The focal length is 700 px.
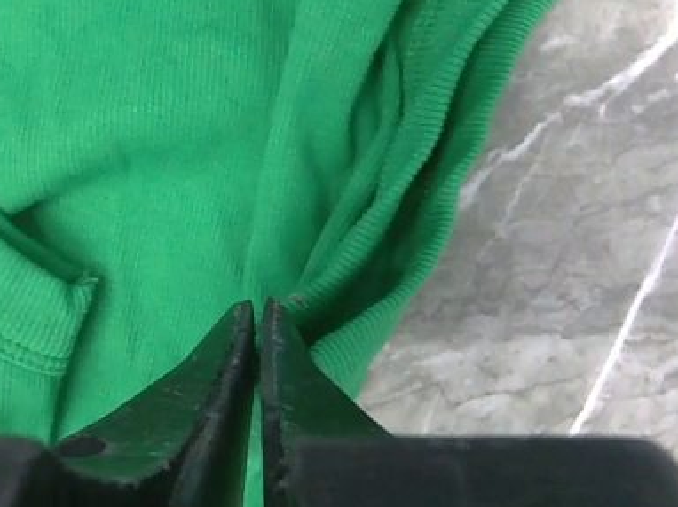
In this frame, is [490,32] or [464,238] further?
[464,238]

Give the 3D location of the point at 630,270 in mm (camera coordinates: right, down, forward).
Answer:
(82, 5, 203)

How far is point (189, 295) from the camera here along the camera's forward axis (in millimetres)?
187

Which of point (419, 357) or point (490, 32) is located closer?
point (490, 32)

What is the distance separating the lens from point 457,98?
0.571 feet

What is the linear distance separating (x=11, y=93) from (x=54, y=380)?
3.02 inches

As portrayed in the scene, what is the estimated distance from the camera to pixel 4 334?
17.4 cm

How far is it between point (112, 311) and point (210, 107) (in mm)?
62

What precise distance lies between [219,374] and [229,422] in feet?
0.05

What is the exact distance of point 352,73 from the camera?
0.17 meters

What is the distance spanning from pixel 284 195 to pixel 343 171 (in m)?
0.02

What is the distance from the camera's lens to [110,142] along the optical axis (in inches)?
6.78

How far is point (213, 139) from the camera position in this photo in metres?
0.18

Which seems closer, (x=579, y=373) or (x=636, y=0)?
(x=636, y=0)

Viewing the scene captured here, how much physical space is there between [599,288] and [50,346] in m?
0.15

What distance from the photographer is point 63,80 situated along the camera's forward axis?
0.17m

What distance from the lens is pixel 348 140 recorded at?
0.586 ft

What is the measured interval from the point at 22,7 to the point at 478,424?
0.556 feet

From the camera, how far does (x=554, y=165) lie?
0.19 m

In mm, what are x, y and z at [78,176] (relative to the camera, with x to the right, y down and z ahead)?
(-67, -20, 175)

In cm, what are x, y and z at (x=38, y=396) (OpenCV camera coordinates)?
(-8.1, 3.8, 18.2)
